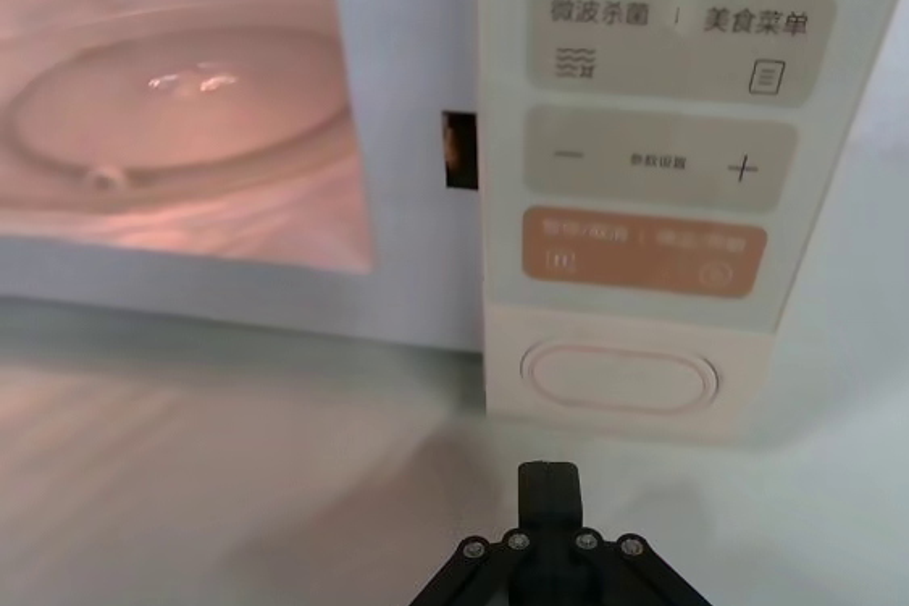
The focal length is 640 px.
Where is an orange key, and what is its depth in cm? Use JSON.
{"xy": [645, 254], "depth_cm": 15.7}
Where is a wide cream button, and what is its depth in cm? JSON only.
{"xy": [617, 378], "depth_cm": 18.6}
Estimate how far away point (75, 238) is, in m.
0.227
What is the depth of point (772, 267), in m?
0.155
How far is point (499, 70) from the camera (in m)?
0.135
